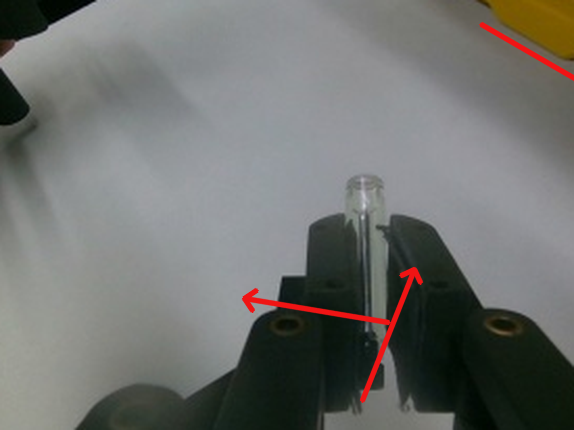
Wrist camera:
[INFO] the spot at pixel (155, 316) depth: 218 millimetres
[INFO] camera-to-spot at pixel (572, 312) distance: 160 millimetres
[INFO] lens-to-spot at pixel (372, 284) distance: 85 millimetres
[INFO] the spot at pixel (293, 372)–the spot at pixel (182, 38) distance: 329 millimetres
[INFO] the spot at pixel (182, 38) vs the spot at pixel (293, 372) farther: The spot at pixel (182, 38)
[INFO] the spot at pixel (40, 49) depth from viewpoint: 396 millimetres
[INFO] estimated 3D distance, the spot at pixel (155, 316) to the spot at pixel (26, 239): 109 millimetres
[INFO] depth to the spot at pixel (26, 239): 273 millimetres
